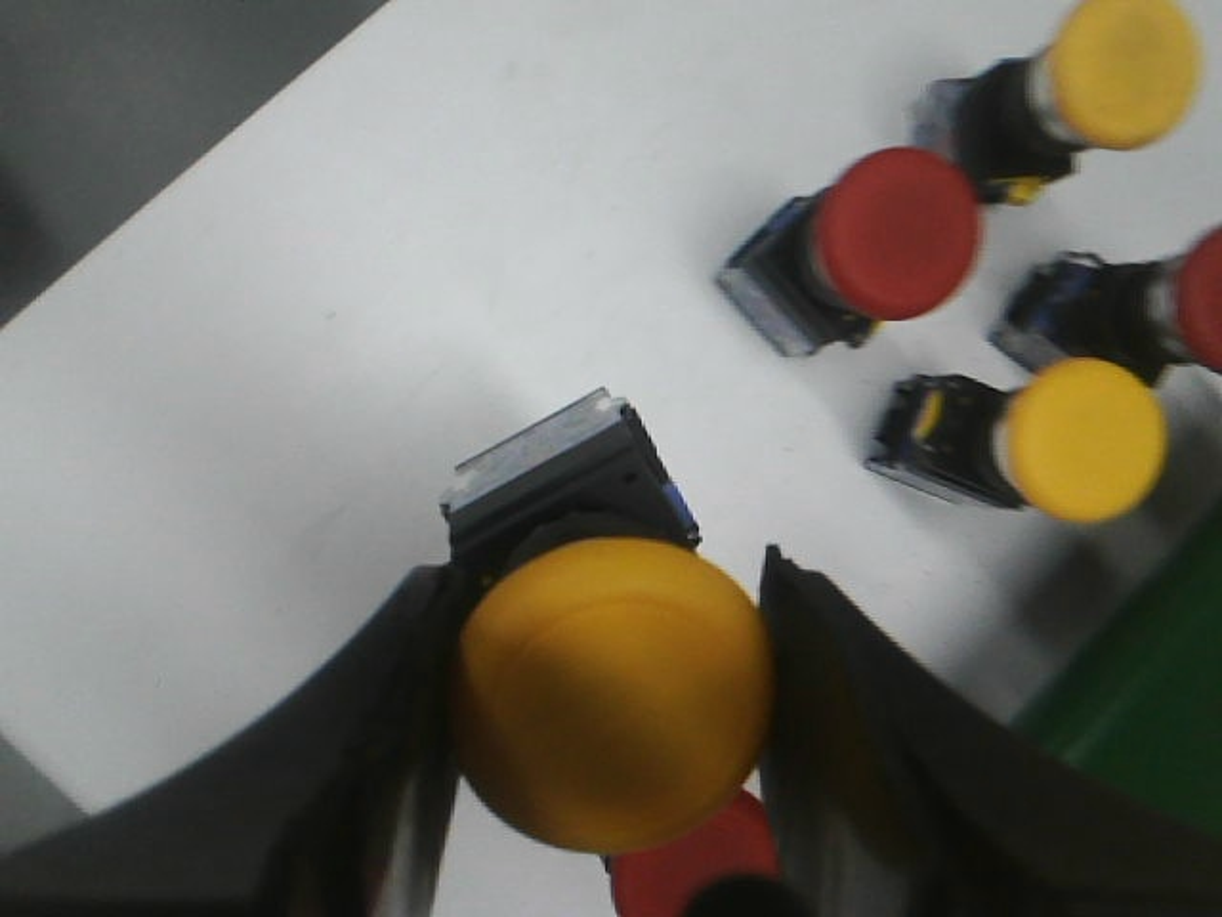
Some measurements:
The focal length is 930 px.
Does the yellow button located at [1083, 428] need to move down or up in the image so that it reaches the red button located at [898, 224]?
up
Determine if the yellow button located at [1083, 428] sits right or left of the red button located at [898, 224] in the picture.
right
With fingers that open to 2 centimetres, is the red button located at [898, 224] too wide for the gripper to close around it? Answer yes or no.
yes
